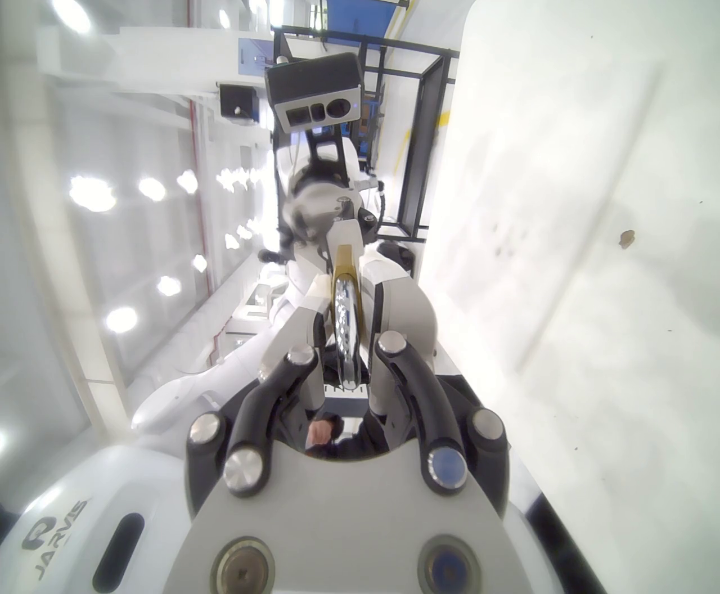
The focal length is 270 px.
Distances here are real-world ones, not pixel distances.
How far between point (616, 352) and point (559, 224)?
0.416ft

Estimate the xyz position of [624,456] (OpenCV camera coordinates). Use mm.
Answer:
(193, 125, 182)

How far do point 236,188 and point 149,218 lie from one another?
2.117 metres

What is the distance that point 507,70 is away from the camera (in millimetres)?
349

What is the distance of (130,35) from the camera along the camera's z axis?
2775mm

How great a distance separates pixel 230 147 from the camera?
502.8 centimetres

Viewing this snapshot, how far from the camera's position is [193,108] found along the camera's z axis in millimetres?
4298

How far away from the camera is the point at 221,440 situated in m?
0.068

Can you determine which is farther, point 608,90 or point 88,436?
point 88,436

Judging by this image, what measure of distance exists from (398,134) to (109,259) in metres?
4.133

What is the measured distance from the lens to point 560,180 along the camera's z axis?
0.854 feet

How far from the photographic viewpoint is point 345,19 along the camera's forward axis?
13.141 ft

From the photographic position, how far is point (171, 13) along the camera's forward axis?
3360 millimetres

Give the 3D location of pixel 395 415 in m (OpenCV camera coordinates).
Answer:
(0.011, 0.042, 0.087)

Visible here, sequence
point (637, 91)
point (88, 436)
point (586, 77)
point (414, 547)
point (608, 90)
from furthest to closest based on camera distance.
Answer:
point (88, 436) > point (586, 77) > point (608, 90) > point (637, 91) > point (414, 547)

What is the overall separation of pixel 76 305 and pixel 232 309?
2.900 m

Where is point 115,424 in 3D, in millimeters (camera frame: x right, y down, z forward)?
(-3149, 1775, 3238)

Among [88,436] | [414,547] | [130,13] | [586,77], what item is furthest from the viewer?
[88,436]

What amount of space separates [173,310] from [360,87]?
5400 mm

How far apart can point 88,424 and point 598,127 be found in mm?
5250

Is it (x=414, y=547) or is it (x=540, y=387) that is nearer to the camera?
(x=414, y=547)

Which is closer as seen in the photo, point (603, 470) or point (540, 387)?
point (603, 470)

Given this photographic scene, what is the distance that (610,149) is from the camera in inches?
8.22
